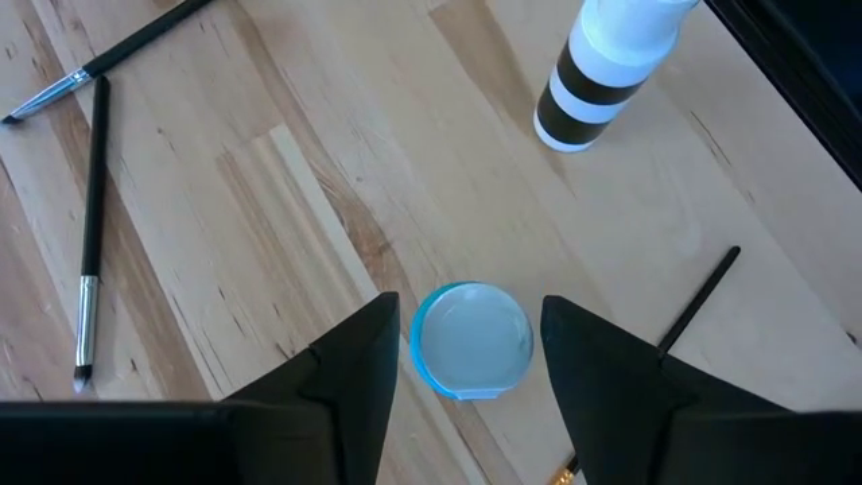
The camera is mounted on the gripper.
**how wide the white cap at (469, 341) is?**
29 millimetres

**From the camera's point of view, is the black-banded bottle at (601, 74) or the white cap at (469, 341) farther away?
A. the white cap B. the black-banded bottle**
B

